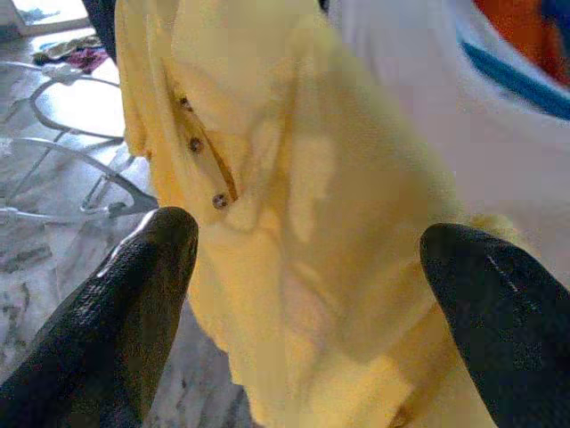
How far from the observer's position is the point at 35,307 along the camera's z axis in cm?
89.0

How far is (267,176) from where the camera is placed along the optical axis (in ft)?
0.620

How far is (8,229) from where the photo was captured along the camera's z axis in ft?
3.457

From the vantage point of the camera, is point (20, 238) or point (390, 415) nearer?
point (390, 415)

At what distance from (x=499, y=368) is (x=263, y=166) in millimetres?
142

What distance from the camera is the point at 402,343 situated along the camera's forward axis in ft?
0.368

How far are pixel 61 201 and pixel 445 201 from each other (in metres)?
1.257

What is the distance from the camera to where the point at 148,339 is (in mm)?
69

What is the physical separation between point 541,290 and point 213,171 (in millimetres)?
194

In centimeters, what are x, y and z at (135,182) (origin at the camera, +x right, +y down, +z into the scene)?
(-42.5, -8.7, 100.9)

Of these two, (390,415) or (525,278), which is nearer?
(525,278)

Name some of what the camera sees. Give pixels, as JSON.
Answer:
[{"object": "yellow cloth", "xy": [294, 179]}]

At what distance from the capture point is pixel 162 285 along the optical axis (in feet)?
0.245

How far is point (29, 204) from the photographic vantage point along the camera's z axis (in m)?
1.110

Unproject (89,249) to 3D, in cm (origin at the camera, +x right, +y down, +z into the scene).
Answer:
(-54.7, 9.9, 99.3)

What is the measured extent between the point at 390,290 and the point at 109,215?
1.091m

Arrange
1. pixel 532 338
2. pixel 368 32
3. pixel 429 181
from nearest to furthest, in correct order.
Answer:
pixel 532 338, pixel 429 181, pixel 368 32

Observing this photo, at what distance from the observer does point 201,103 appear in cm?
19.6
